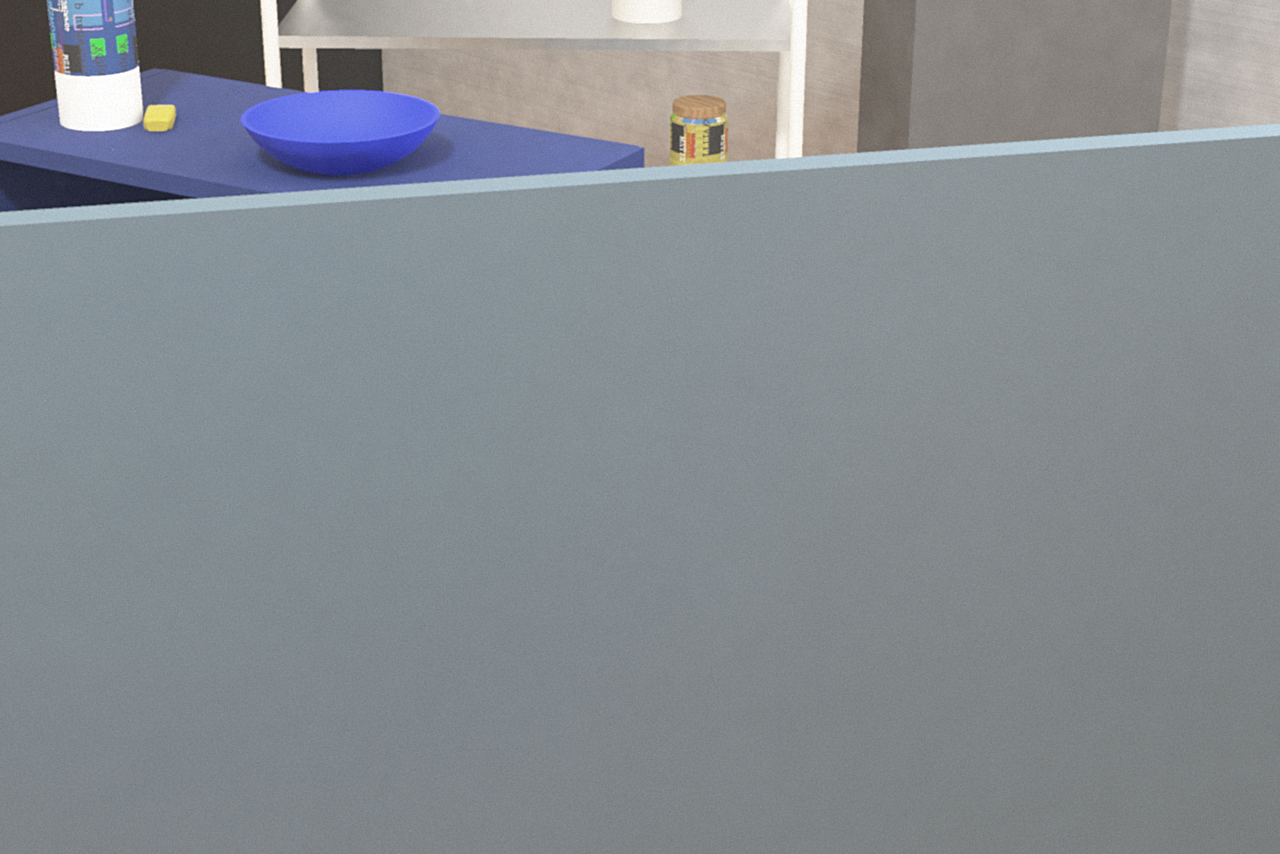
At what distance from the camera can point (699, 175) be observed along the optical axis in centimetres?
99.3

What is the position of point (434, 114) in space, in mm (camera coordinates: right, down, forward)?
(-142, -216, 1468)

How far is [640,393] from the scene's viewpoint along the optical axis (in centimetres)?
102.7

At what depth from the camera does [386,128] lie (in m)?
1.508

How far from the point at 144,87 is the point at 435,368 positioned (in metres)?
0.764

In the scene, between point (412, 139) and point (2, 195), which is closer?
point (412, 139)

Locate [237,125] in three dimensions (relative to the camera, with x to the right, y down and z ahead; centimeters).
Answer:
(-29.6, -22.2, 156.0)

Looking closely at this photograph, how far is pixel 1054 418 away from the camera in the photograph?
1.092 meters

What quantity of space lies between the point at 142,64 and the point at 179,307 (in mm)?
4220

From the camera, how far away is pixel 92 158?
148.0cm

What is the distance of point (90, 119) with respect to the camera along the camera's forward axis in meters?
1.542

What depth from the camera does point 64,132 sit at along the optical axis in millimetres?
1541

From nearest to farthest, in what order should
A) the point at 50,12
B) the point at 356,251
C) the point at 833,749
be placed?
the point at 356,251
the point at 833,749
the point at 50,12

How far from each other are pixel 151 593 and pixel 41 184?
0.698 meters

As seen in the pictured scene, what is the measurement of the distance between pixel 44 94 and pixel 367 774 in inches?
159.68

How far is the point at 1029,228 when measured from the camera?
104.5 cm

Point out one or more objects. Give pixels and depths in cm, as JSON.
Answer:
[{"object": "bowl", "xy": [341, 125], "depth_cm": 151.4}]

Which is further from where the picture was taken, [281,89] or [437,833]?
[281,89]
